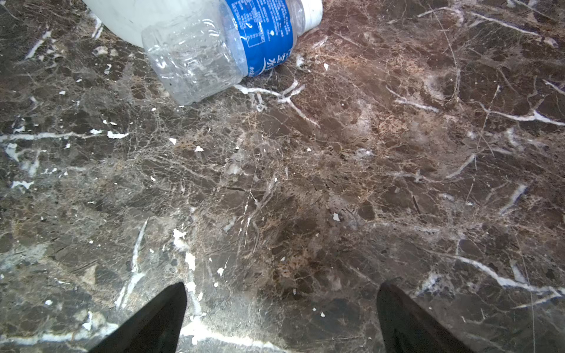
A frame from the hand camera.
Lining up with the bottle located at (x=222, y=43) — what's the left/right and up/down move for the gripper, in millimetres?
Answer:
45 millimeters left, 110 millimeters up
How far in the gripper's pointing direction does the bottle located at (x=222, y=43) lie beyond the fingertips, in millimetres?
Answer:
132 millimeters
